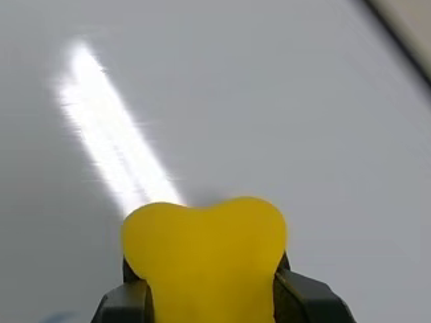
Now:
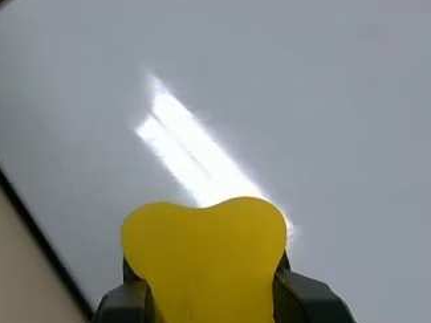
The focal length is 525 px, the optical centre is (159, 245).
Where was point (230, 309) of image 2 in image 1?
moved
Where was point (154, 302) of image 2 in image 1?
on the gripper
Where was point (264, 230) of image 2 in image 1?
moved
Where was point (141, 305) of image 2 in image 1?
on the gripper
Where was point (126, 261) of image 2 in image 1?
on the gripper
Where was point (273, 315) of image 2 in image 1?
on the gripper
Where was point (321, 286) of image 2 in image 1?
on the gripper
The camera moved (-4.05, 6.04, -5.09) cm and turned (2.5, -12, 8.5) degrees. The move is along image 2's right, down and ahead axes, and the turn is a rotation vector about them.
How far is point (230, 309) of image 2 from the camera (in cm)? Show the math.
In image 1: it moved, so can't triangulate
Depth ≈ 9.5 cm
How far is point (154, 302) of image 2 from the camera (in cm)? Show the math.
In image 1: it moves with the camera, so can't triangulate
Depth ≈ 9.5 cm
